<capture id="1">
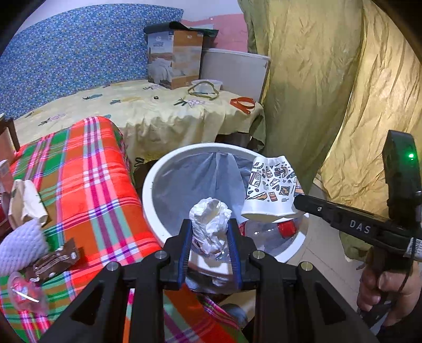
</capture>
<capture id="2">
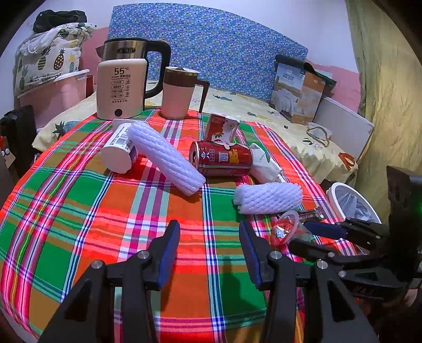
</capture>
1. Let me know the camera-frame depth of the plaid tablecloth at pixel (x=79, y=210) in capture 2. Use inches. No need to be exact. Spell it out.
Six inches.
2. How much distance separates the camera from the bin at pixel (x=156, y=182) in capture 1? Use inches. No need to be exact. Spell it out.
Nine inches.
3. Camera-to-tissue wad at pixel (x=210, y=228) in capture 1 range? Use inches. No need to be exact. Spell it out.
Five inches.
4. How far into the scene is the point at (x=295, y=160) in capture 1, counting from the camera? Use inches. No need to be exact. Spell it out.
Thirty-five inches.
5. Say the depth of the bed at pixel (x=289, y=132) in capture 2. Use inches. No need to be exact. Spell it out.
Thirty-four inches.
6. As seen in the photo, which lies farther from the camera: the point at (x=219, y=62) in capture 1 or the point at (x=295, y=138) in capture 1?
The point at (x=219, y=62) in capture 1.
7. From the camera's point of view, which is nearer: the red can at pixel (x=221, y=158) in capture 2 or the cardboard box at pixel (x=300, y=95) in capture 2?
The red can.
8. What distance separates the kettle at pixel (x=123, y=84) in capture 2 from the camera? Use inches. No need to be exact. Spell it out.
Twelve inches.
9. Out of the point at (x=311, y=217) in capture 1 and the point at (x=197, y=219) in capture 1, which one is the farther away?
The point at (x=311, y=217) in capture 1.
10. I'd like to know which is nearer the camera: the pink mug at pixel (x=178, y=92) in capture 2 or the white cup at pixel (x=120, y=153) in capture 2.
The white cup.
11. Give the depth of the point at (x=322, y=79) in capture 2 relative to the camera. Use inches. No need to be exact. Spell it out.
Thirty-seven inches.
